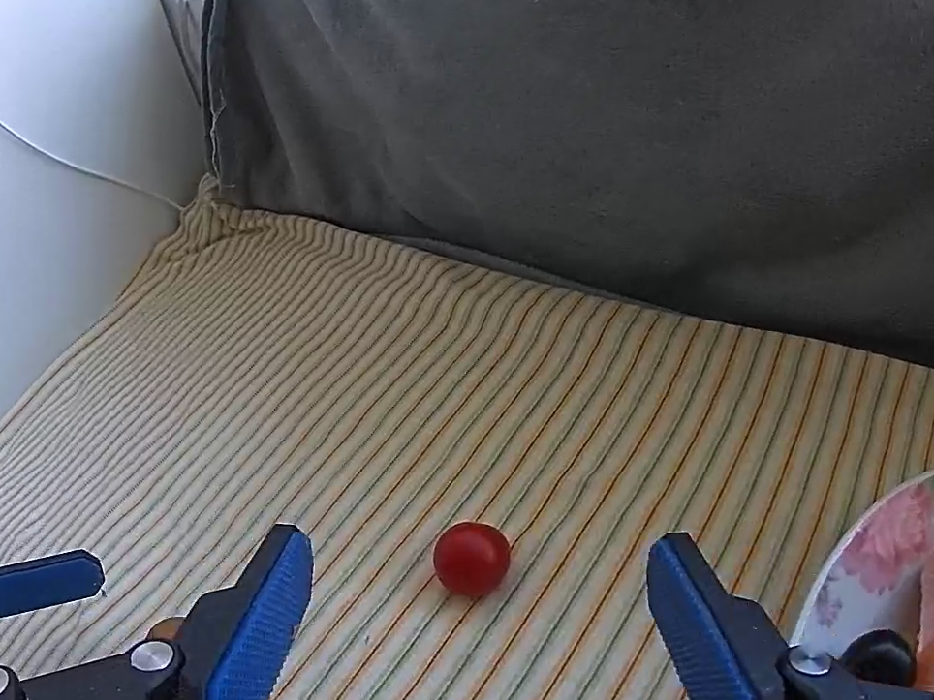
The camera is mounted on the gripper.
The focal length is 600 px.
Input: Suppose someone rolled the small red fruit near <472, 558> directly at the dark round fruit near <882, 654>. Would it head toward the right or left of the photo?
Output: Right.
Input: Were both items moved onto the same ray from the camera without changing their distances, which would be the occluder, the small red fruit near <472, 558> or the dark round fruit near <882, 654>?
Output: The dark round fruit.
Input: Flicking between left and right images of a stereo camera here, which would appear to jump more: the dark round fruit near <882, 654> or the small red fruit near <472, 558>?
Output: The dark round fruit.
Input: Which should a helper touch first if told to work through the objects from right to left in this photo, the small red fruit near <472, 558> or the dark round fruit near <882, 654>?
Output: The dark round fruit.
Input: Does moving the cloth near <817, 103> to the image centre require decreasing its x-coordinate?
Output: Yes.
